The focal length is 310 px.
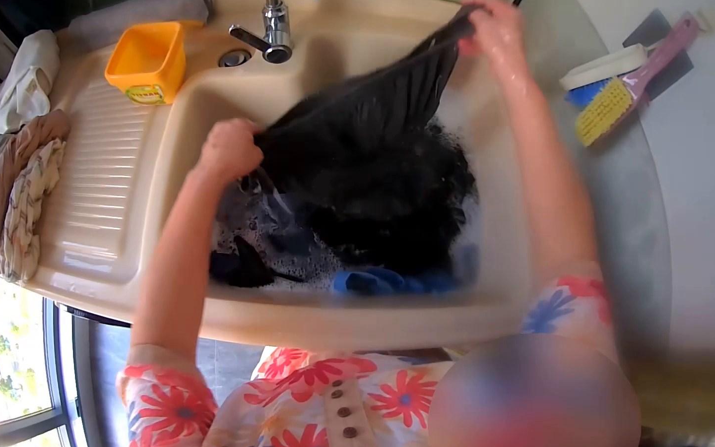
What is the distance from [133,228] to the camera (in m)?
0.366

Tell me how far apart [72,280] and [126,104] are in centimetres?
34.7

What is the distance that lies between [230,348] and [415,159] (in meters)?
1.035

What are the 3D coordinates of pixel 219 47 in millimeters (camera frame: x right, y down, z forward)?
(-256, -336, 468)

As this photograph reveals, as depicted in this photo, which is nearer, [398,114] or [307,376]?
[307,376]

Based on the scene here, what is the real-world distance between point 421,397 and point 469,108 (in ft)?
1.831

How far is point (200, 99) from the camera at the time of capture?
0.425 meters

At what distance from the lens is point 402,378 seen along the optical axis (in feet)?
0.851

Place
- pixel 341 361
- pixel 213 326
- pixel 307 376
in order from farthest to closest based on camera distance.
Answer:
pixel 213 326
pixel 341 361
pixel 307 376

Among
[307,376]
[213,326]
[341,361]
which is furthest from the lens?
[213,326]

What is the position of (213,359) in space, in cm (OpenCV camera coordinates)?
(-57.0, 57.0, 106.3)

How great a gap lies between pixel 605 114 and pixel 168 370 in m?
0.495

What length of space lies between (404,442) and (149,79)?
1.763 feet

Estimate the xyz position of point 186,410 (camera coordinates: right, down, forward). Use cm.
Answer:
(-13.2, 15.5, 18.4)

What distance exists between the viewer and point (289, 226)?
1.693 feet

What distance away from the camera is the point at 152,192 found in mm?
379

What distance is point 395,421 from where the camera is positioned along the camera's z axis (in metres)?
0.211

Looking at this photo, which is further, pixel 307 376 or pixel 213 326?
pixel 213 326

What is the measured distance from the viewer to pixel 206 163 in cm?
30.4

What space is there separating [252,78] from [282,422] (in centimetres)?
47.1

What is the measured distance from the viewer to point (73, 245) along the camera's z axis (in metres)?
0.353

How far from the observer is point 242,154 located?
32.4 centimetres
